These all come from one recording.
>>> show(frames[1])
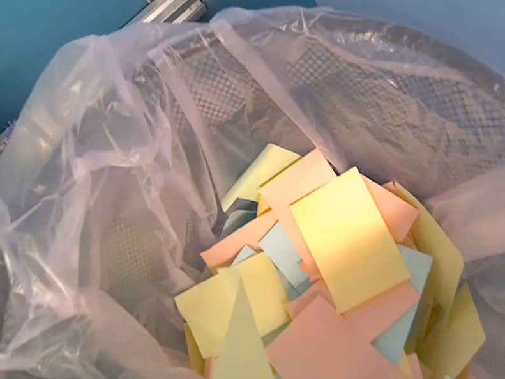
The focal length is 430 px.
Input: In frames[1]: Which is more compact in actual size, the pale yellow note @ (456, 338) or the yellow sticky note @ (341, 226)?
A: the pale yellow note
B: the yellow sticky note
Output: A
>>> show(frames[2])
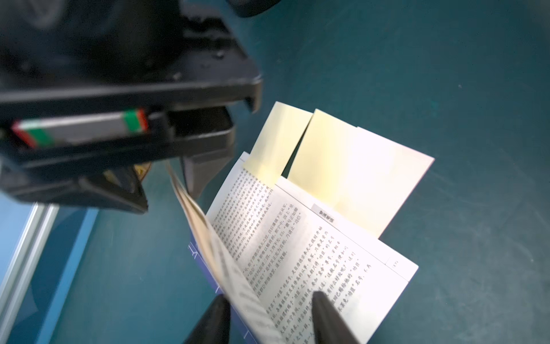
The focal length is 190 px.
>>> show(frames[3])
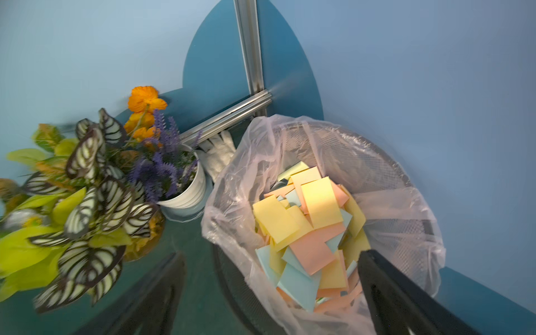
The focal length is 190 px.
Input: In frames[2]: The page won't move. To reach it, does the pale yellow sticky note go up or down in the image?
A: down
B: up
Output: A
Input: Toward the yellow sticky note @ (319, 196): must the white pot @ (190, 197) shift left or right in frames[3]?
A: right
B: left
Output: A
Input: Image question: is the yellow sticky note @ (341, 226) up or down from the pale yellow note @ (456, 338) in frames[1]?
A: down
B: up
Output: B
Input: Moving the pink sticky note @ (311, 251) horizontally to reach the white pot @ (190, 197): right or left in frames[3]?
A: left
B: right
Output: A
